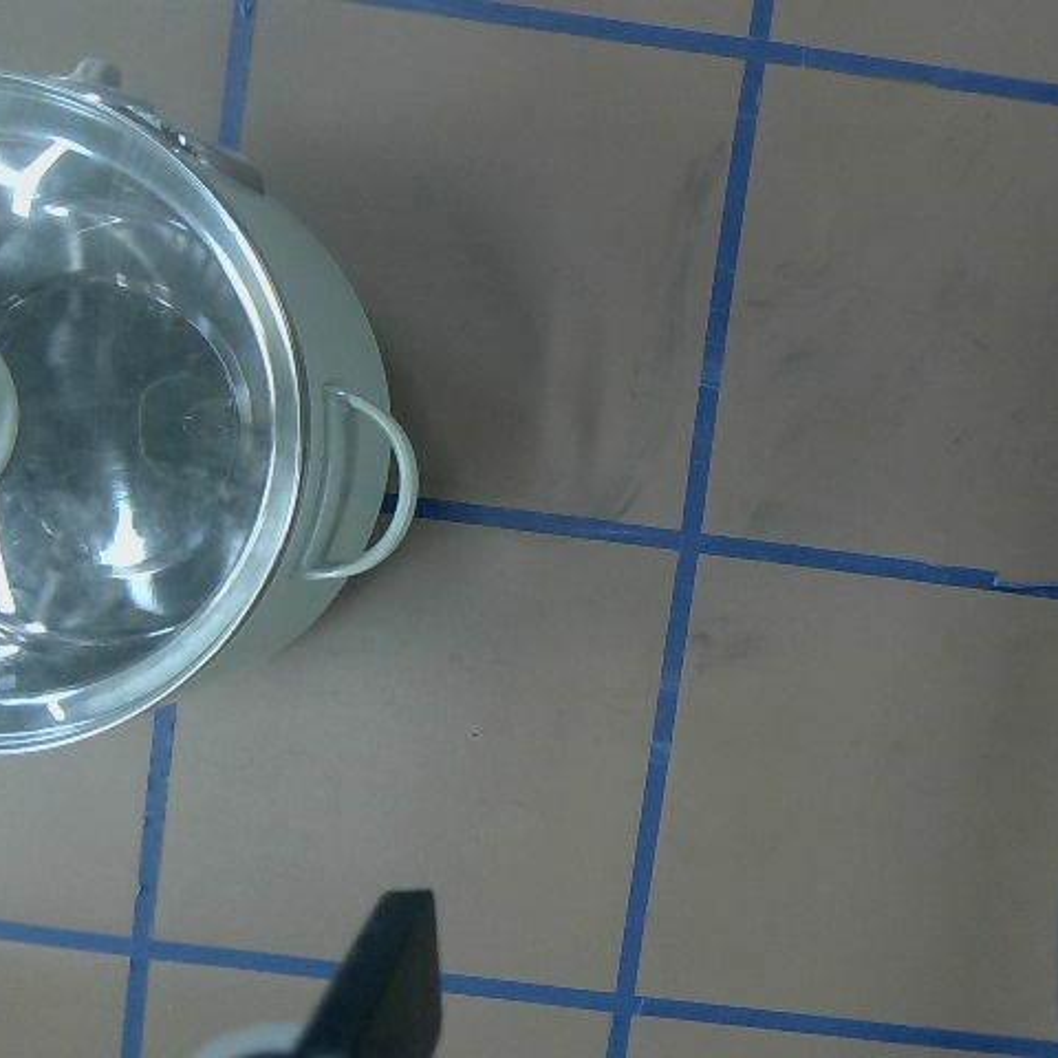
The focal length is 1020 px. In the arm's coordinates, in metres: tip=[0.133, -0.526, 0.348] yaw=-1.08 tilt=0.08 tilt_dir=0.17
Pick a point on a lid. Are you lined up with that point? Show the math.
Lid: at (126, 406)
Where the gripper would land: (674, 637)
Gap right in the picture ≈ -0.230 m
Gap up in the picture ≈ 0.111 m
Picture right, in the arm's axes = (cos(yaw), sin(yaw)) = (cos(-1.08), sin(-1.08)) = (0.471, -0.882)
Picture up, in the arm's axes = (-sin(yaw), cos(yaw)) = (0.882, 0.471)
Move = gap right × picture right + gap up × picture up = -0.230 × (0.471, -0.882) + 0.111 × (0.882, 0.471) = (-0.010, 0.255) m
Goal = tip + move = (0.133, -0.526) + (-0.010, 0.255) = (0.123, -0.271) m
Length of the move = √((-0.010)² + 0.255²) = 0.255 m
Lined up (within 0.02 m)? 0.255 ≥ 0.02, so no
